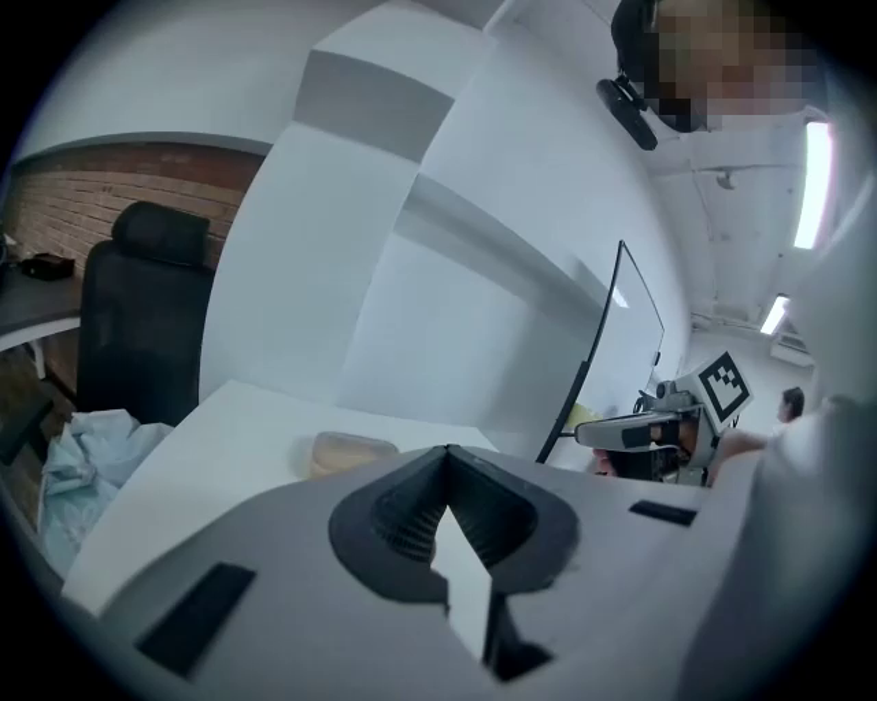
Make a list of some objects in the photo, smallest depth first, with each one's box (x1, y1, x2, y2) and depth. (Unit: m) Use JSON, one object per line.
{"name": "clear plastic container", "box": [310, 431, 399, 478], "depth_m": 0.306}
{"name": "whiteboard", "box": [543, 241, 665, 471], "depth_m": 0.864}

